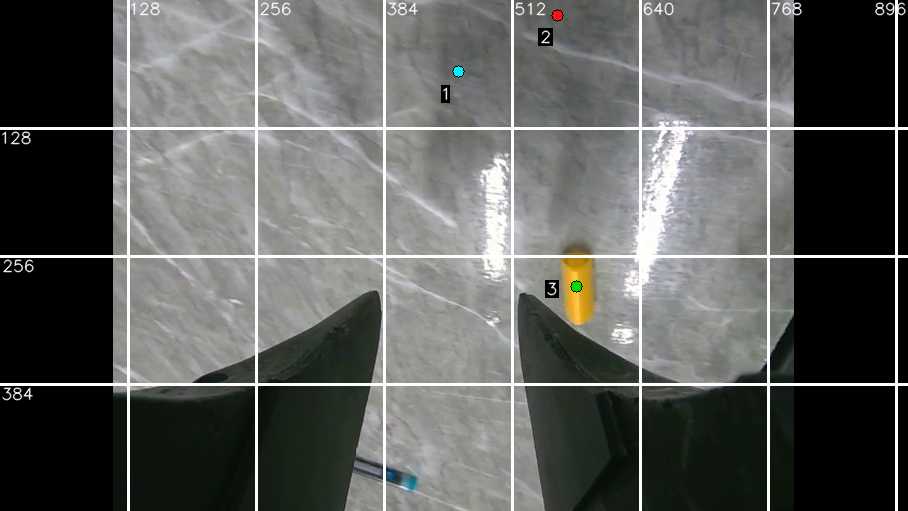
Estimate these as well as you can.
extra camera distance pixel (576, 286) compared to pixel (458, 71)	1 in
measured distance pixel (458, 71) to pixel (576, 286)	4 in
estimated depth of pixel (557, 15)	5 in
